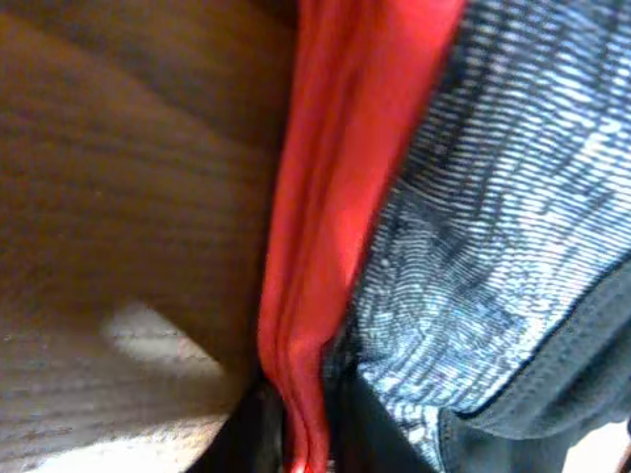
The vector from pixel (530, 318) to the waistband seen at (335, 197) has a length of 0.072 m.
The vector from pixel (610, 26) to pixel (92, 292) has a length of 0.103 m.
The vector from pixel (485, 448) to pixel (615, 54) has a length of 0.132 m.
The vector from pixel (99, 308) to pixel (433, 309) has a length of 0.070 m.
